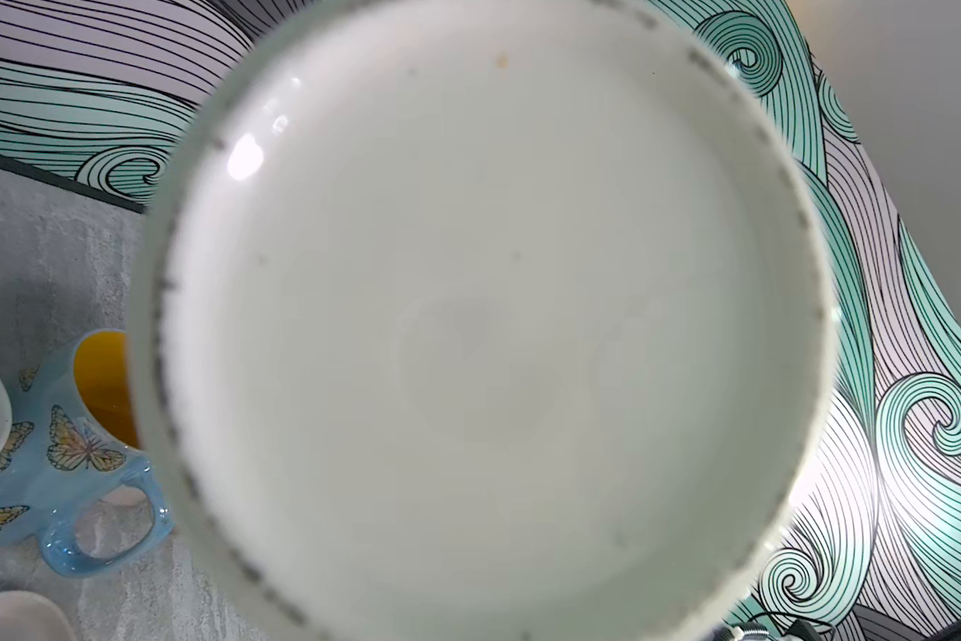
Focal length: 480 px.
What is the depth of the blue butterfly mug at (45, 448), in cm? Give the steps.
Physical size ≈ 12.9 cm
Endpoints: (25, 369), (77, 576)
Apparent size = √((77 − 25)² + (576 − 369)²) = 213 px
Depth = focal length × physical size ÷ apparent size = 480 × 12.9 ÷ 213 = 29.1 cm
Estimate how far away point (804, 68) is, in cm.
74.3
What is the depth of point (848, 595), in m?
0.713
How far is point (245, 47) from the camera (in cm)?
50.4
